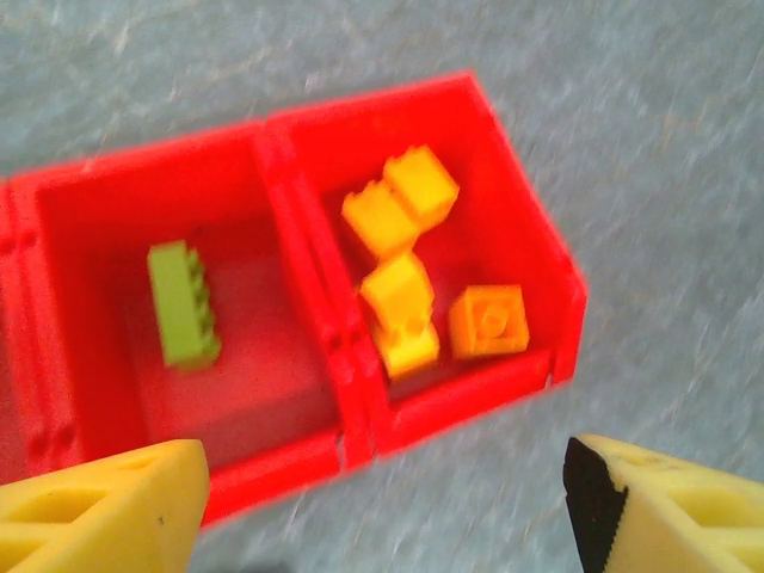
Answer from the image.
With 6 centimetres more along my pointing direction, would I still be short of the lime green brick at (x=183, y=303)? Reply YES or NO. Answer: YES
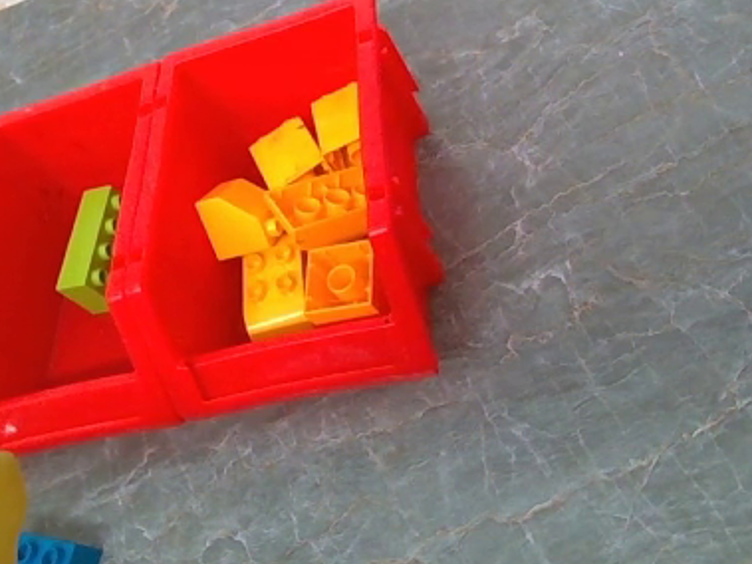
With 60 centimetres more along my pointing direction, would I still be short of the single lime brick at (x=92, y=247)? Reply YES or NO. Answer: NO
